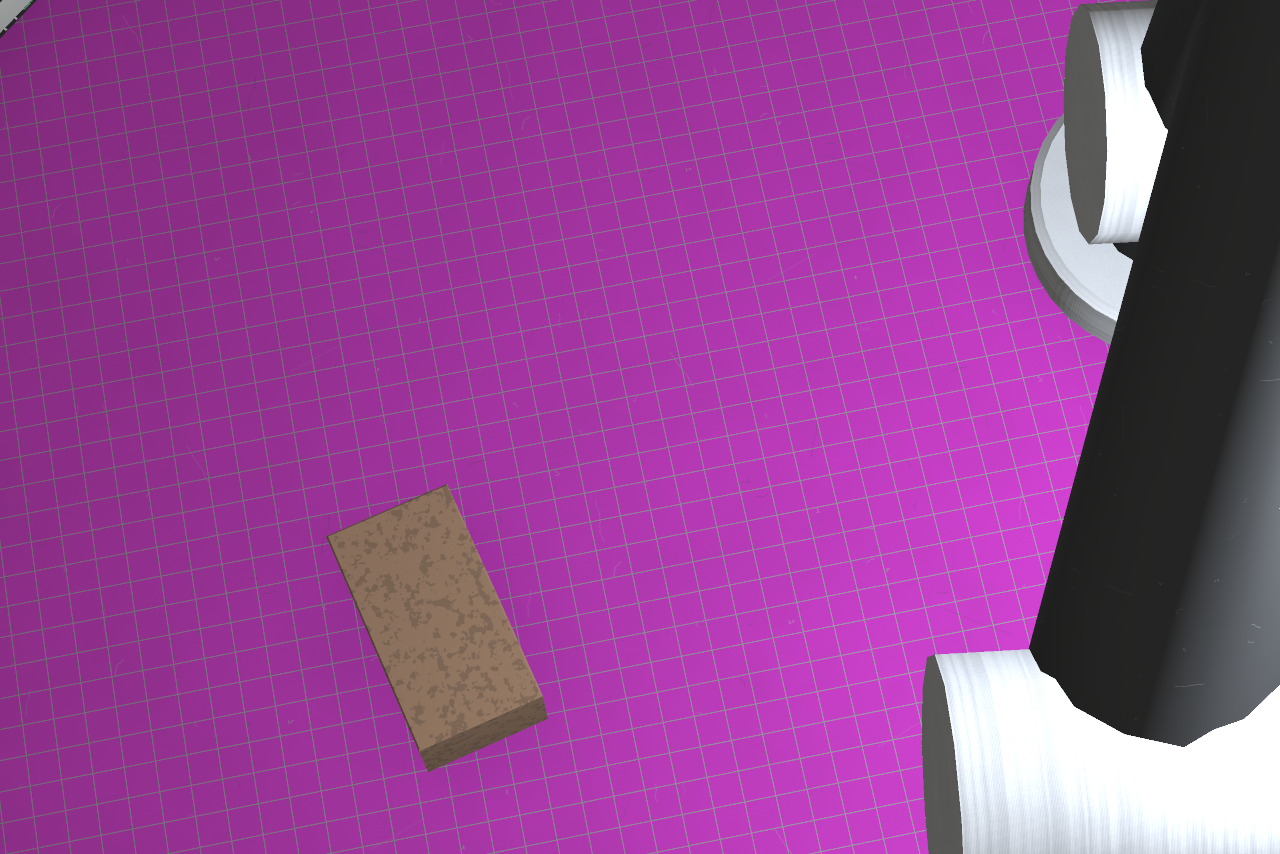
the box located at <438, 627> distance to camera = 1095 mm
the surface at <1106, 72> camera depth = 1042 mm
measured distance the surface at <705, 515> to the surface at <534, 506> = 77 mm
depth of the surface at <534, 506> = 1158 mm
